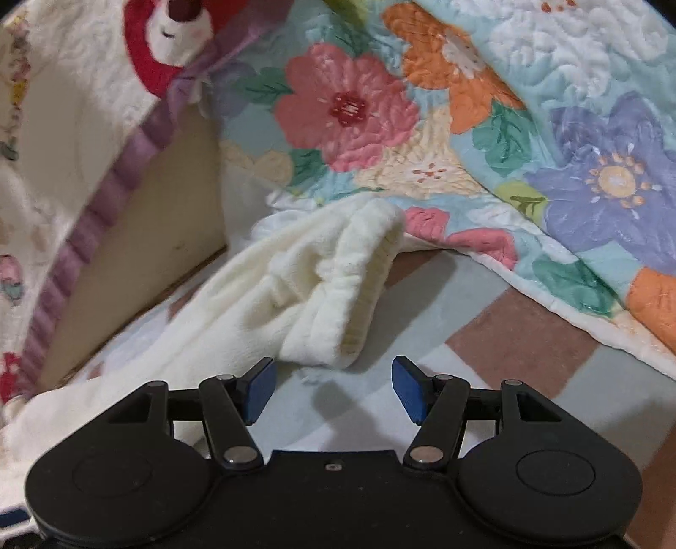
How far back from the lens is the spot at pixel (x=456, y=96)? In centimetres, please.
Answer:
25.9 centimetres
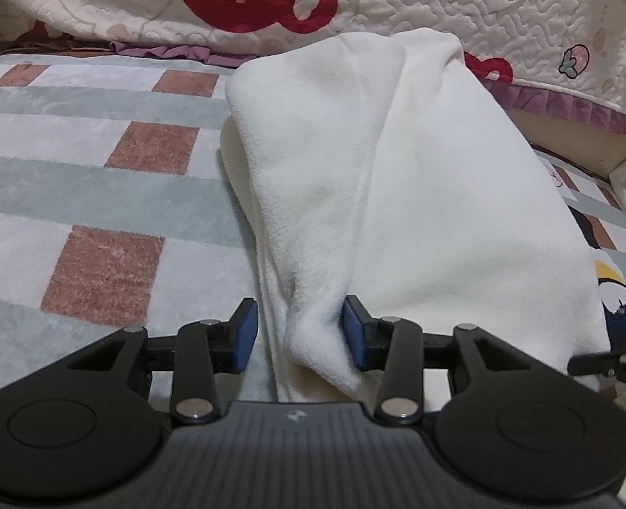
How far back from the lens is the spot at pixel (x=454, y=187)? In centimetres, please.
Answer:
19.4 centimetres
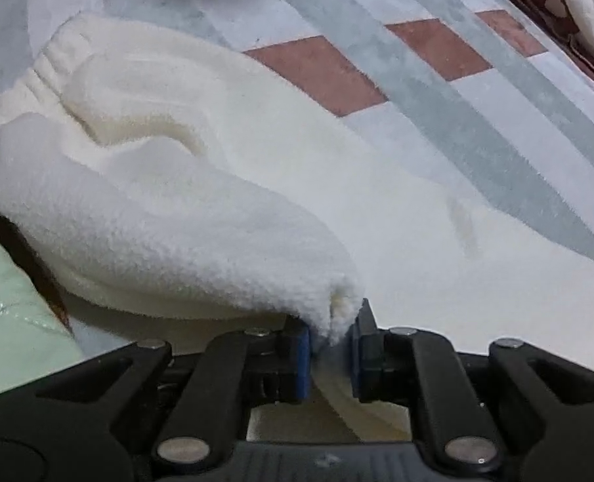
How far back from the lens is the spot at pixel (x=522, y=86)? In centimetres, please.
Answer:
35.6 centimetres
